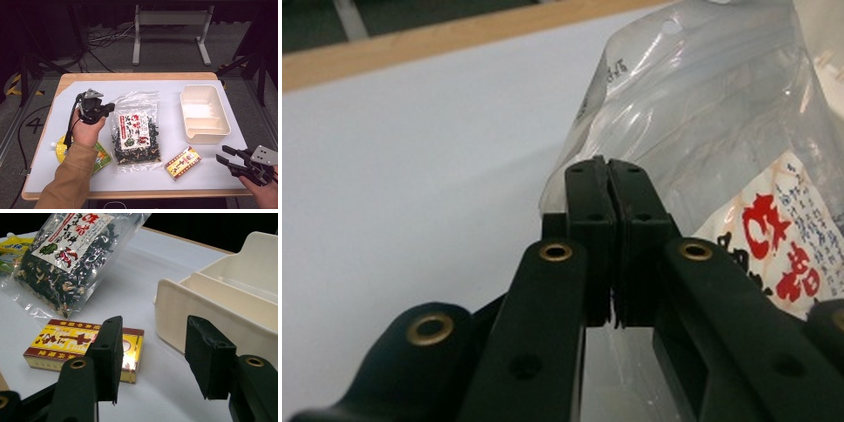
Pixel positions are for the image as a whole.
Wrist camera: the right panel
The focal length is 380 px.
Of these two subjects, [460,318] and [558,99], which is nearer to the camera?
[460,318]

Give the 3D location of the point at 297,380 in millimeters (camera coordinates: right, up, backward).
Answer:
(-132, -84, -192)

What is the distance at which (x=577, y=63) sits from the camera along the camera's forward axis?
36.3cm

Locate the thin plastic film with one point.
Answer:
(697, 113)

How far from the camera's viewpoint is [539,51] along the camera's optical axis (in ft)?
1.201

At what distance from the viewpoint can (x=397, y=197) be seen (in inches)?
10.16

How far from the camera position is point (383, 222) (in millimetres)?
246

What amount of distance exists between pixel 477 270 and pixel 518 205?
0.180 ft

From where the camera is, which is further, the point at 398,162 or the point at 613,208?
the point at 398,162

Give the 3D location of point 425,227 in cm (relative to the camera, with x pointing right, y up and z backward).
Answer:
(-8.8, -1.1, -24.8)

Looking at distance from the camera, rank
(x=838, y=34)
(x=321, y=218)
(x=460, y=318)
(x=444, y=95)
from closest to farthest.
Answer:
(x=460, y=318)
(x=321, y=218)
(x=444, y=95)
(x=838, y=34)

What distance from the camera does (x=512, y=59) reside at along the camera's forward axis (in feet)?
1.167

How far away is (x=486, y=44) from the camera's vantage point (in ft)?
1.198

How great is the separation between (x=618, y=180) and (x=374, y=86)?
0.934 feet

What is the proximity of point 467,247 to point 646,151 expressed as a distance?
0.140 metres

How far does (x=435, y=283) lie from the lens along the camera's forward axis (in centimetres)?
22.8

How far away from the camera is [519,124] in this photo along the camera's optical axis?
0.310 m

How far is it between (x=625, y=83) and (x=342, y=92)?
9.99 inches
